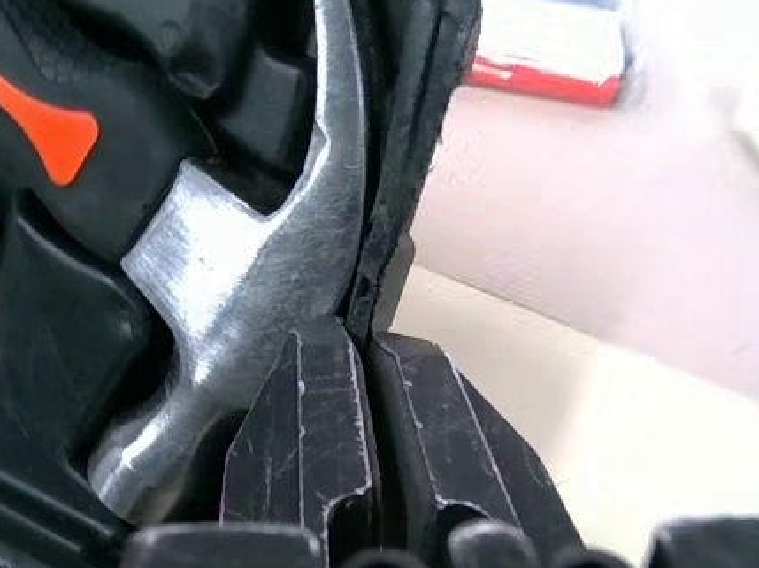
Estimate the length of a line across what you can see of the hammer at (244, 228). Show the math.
Physical size ≈ 3.0 cm
Endpoints: (171, 187), (345, 286)
Apparent size = √((345 - 171)² + (286 - 187)²) = 200 px
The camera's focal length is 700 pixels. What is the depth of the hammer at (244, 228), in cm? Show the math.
Depth = focal length · physical size / apparent size = 700 · 3.0 / 200 = 10.5 cm
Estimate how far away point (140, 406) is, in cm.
12.6
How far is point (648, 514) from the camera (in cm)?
20.1
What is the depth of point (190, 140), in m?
0.103
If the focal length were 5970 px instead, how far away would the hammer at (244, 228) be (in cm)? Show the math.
Depth = focal length · physical size / apparent size = 5970 · 3.0 / 200 = 89.5 cm
